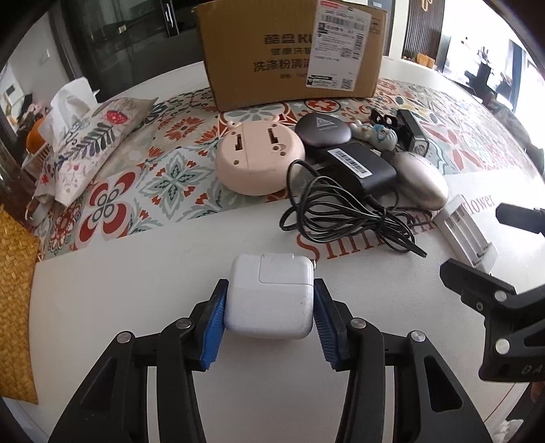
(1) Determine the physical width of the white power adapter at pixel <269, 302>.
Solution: 1.7 inches.
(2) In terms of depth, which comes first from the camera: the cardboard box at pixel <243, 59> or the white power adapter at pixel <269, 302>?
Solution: The white power adapter.
